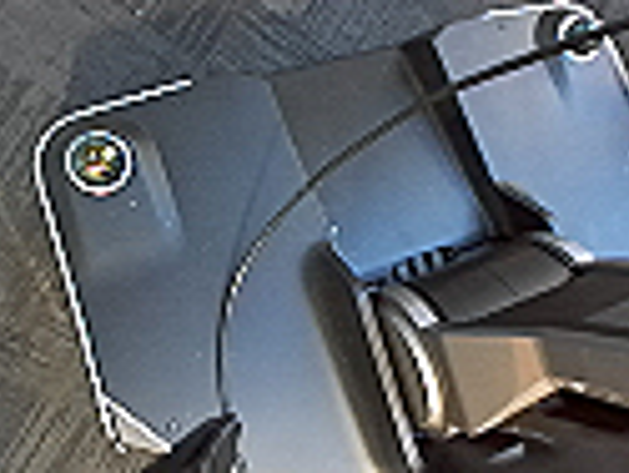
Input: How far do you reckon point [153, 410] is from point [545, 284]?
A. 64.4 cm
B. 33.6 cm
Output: B
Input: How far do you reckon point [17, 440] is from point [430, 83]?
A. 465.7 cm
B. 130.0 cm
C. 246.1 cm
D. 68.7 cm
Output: D
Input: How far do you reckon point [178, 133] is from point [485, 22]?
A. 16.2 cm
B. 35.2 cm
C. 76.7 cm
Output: B
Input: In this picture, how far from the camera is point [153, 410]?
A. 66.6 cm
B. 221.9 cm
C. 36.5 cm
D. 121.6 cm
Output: C
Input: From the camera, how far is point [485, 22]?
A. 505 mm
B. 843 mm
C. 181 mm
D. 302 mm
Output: A
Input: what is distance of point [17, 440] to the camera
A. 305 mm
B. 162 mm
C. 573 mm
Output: C
